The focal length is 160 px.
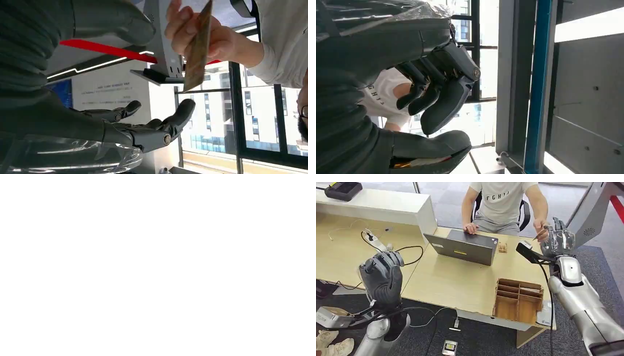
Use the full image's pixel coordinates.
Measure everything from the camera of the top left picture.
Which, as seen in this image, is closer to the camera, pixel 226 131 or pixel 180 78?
pixel 180 78

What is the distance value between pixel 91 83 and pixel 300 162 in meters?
4.581

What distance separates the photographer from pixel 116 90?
373.0 cm

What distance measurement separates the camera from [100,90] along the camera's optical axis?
406.1cm

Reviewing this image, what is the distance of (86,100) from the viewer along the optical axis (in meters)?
4.372

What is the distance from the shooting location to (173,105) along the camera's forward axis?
3926mm

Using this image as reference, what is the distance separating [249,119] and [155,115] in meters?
1.810

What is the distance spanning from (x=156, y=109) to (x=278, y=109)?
218.2cm

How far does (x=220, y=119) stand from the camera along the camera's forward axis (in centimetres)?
342.1

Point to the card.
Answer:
(197, 47)

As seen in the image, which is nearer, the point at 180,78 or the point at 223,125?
the point at 180,78

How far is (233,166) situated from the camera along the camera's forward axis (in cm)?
327.1

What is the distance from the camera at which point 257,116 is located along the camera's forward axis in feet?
9.527

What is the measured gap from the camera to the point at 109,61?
3.889m

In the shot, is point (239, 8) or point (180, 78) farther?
point (180, 78)

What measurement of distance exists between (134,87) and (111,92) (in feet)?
2.455

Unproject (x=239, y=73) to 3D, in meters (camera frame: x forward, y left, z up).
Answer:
(3.020, -1.648, 0.274)

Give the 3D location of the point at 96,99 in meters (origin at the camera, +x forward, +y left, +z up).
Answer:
(4.129, 1.530, -0.288)
